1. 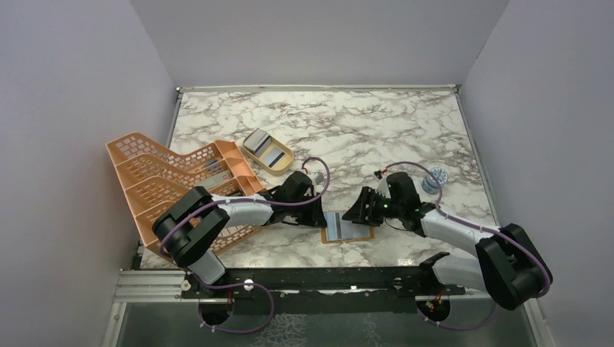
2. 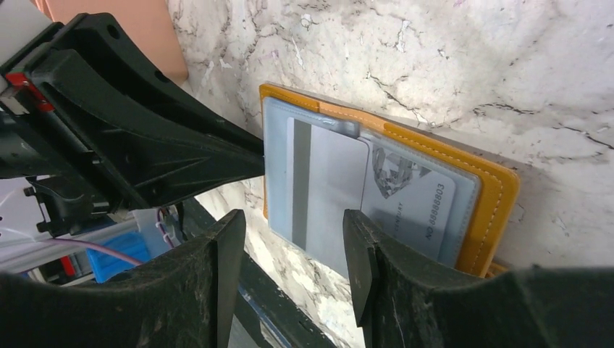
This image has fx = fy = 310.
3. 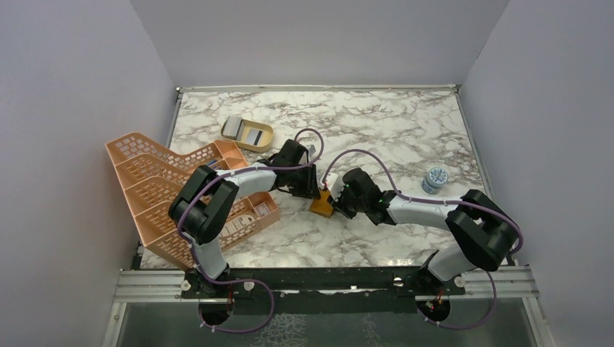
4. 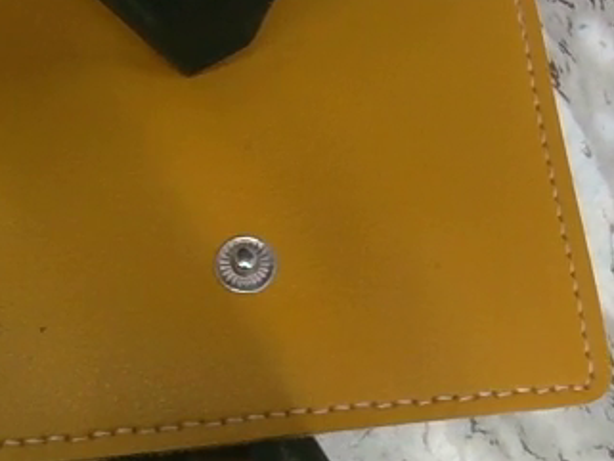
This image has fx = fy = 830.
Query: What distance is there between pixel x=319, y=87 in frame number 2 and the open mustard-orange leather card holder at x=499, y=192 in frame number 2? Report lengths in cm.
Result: around 10.1 cm
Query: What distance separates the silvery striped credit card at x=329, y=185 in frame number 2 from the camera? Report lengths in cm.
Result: around 16.9 cm
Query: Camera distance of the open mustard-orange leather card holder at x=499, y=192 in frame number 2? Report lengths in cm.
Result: around 10.8 cm
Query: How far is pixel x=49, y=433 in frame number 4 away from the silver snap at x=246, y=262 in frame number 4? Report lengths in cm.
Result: around 3.6 cm
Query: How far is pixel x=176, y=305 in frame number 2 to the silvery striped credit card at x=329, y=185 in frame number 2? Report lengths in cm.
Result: around 11.0 cm
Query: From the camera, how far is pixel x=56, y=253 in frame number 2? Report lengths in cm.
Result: around 59.5 cm
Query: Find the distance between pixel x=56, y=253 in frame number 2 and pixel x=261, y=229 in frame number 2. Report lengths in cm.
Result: around 55.9 cm
